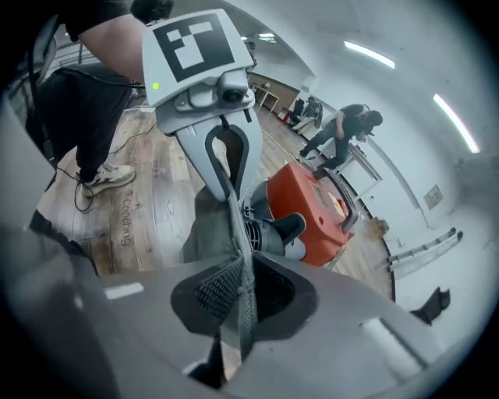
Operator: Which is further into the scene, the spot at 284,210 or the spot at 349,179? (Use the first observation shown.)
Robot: The spot at 349,179.
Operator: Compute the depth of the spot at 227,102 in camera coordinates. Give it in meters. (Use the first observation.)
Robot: 0.10 m.
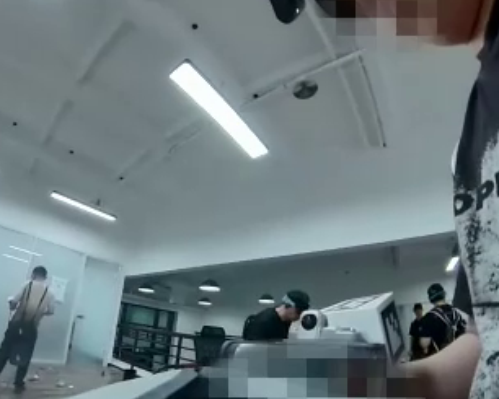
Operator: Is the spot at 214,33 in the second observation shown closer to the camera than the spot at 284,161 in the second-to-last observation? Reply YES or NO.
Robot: NO.
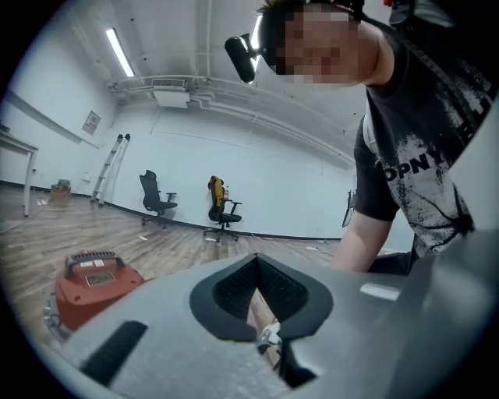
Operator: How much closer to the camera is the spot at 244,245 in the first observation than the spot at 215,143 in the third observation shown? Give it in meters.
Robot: 2.46 m.
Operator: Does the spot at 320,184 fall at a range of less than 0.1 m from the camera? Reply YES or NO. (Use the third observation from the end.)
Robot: NO.
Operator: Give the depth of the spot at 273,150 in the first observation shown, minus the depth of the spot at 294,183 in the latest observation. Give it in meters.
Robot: -1.58 m.
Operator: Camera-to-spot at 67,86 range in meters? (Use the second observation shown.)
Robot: 2.48 m.
